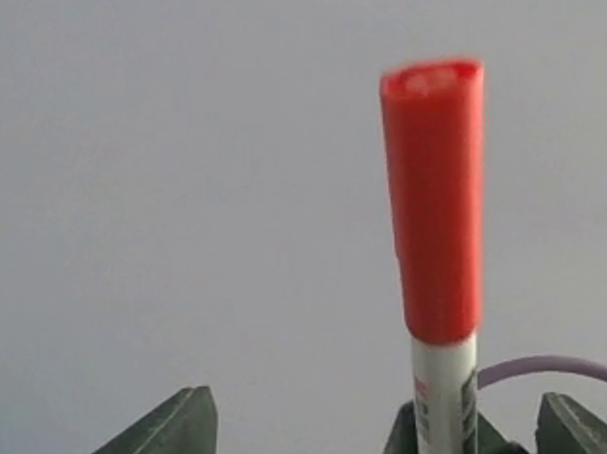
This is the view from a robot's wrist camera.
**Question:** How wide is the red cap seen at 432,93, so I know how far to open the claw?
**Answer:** approx. 1.1 centimeters

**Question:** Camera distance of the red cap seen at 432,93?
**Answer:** approx. 9.2 centimeters

